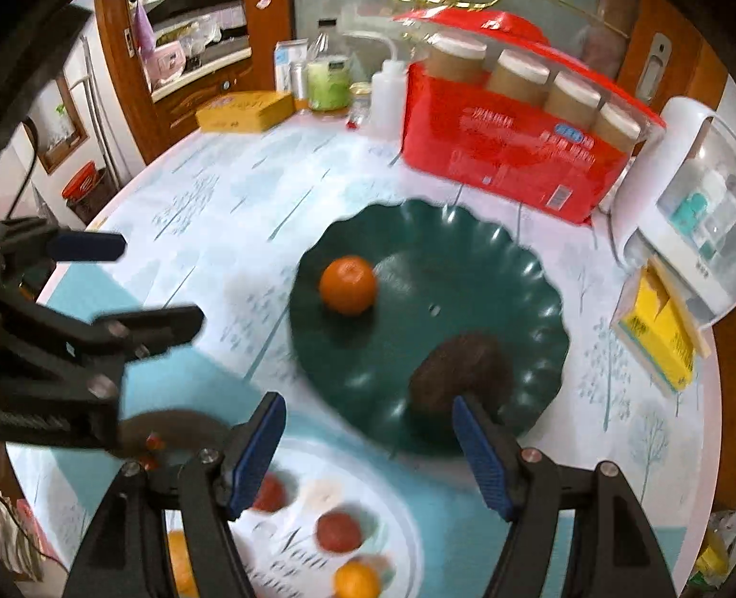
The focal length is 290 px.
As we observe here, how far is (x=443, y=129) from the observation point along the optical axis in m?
0.285

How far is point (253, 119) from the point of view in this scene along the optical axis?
15.91 inches

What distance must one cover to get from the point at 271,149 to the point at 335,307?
31.7cm

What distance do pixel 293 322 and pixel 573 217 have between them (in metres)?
0.381

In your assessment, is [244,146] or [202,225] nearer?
[202,225]

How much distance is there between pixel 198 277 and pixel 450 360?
0.251m

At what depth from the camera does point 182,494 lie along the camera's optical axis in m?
0.051

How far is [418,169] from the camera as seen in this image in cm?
35.8

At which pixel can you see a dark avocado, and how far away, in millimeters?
(461, 368), 166 millimeters

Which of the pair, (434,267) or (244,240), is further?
(244,240)

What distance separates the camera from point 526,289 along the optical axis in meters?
0.249

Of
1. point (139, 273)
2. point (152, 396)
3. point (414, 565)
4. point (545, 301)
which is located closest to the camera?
point (414, 565)

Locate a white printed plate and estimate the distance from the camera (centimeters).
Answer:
[382,492], 17.3 centimeters

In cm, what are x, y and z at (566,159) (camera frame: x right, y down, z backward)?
(22.6, -16.5, -24.9)

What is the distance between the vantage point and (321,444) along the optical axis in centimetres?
19.0

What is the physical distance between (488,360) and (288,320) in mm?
143

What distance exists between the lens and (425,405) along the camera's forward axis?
0.574 ft

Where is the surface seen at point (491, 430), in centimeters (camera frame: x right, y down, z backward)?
(4.0, 4.2, -8.2)

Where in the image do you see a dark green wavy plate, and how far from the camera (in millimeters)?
[463,258], 274 millimeters

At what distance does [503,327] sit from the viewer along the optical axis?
235 mm
